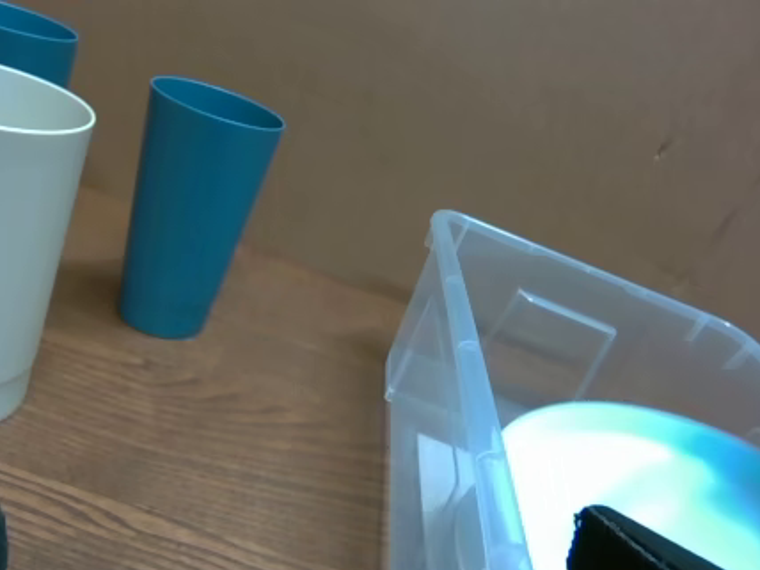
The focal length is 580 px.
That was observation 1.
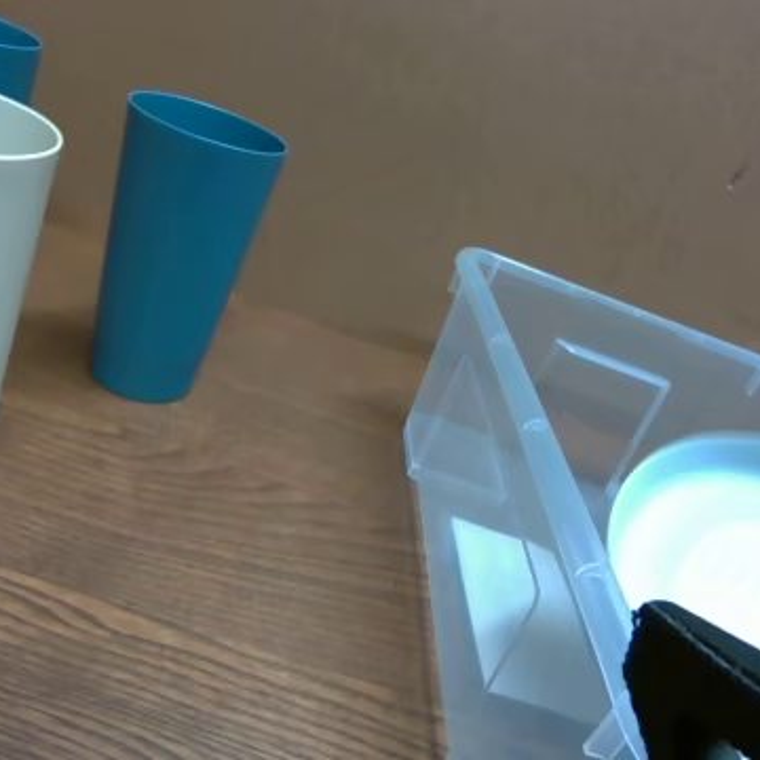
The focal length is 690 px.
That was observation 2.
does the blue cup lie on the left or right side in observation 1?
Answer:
Left.
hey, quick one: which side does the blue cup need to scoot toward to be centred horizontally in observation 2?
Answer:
Right.
